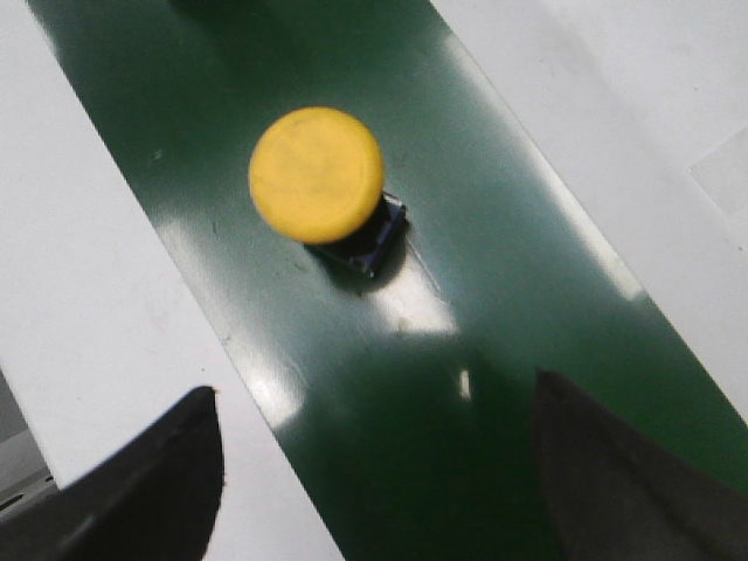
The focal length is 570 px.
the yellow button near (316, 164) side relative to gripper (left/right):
Left
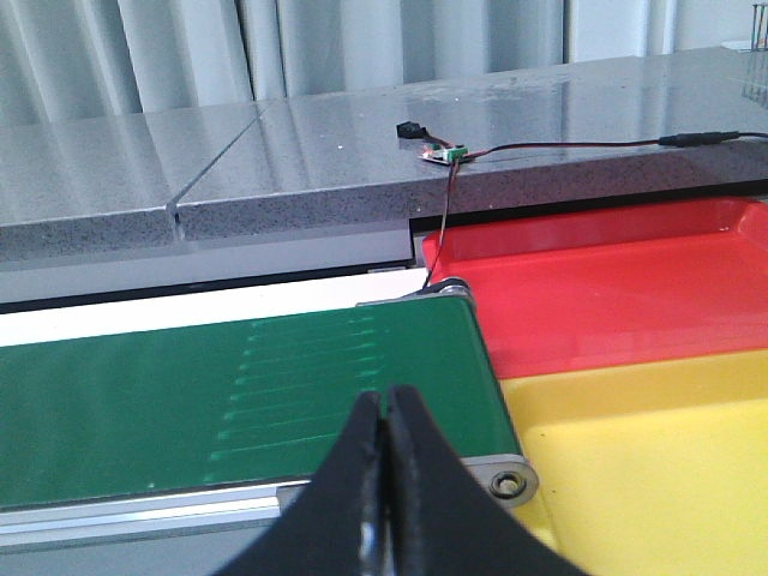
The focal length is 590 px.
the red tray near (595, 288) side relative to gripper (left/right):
Right
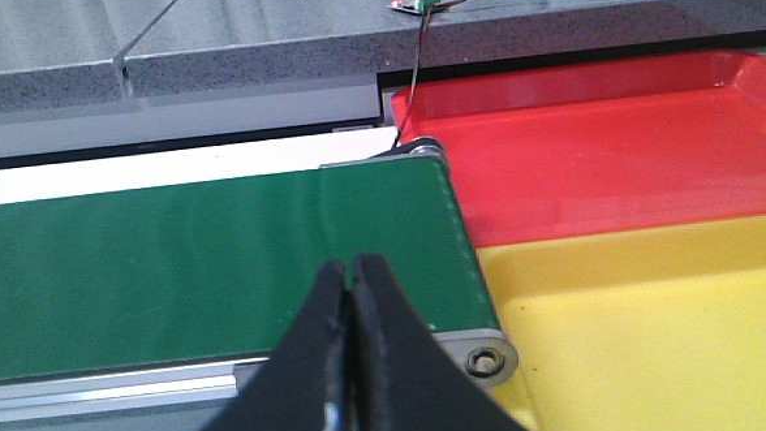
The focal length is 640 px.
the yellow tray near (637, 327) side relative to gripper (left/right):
Right
